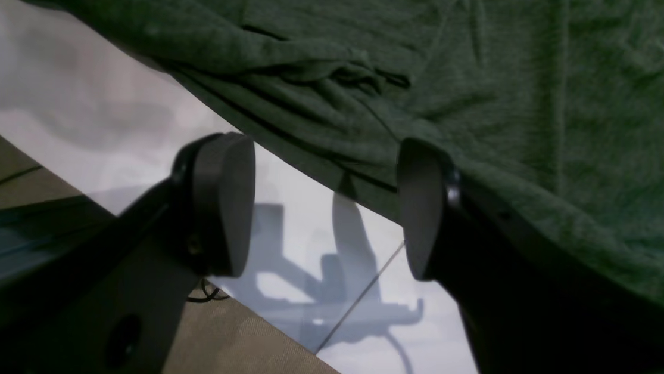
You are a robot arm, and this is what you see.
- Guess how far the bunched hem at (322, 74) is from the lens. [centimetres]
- 17 centimetres.
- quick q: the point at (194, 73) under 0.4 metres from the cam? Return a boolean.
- True
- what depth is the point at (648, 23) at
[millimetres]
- 187 millimetres.
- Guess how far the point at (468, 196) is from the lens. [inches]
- 3 inches.
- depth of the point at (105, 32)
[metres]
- 0.18 metres.
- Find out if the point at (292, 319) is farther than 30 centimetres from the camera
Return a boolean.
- False
